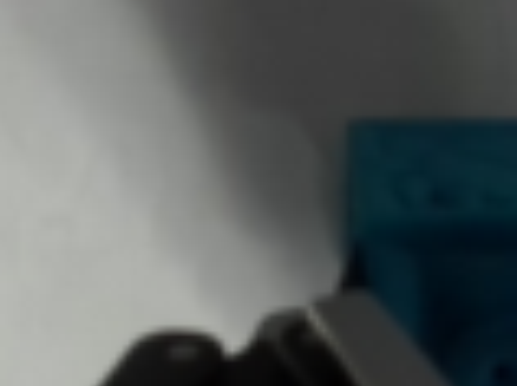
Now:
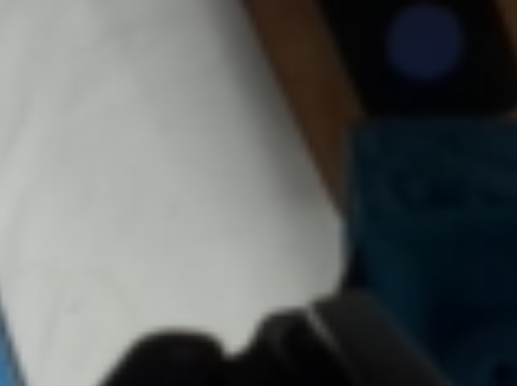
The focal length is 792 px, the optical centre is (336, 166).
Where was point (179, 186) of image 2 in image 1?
out of view
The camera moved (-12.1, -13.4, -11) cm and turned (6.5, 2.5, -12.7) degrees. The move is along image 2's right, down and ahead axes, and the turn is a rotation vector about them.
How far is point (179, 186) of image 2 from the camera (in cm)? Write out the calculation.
Same point in image 1: out of view, so can't triangulate
Depth by eye ≈ 28.5 cm
